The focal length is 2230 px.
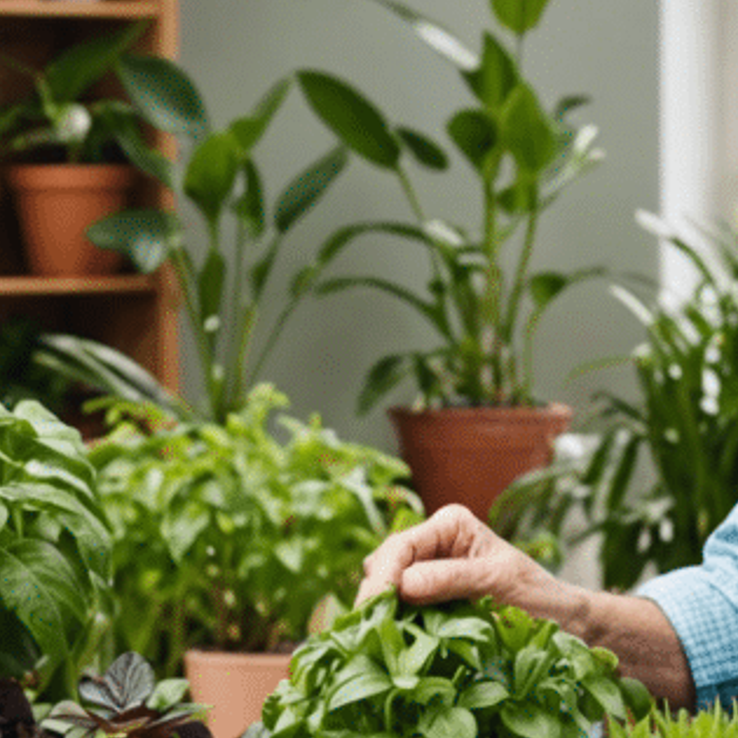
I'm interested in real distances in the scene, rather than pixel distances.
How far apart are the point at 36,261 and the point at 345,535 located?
86.1 inches

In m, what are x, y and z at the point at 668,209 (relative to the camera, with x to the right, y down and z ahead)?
(0.71, -0.38, 5.29)

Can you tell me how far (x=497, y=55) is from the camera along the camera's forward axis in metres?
4.73

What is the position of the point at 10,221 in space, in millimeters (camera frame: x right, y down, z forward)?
(-809, -333, 5022)

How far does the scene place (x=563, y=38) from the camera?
5339 millimetres

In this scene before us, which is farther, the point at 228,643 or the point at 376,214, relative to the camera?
the point at 376,214

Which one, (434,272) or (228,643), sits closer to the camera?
(228,643)

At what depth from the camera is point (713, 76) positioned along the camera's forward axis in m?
5.45

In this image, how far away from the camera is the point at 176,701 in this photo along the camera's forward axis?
1.71 meters

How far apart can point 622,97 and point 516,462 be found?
106cm

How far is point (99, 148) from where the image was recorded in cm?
479

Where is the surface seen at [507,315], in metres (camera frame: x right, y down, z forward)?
(0.30, -0.12, 4.91)

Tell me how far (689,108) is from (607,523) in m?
1.46

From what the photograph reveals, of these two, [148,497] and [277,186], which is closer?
[148,497]

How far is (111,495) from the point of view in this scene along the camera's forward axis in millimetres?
2671

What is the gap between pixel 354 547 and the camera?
275cm

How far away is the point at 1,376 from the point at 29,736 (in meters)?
3.19

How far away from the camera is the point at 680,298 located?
5.29 m

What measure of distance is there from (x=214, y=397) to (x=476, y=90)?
34.5 inches

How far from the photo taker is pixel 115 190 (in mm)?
4791

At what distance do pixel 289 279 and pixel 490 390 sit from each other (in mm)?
585
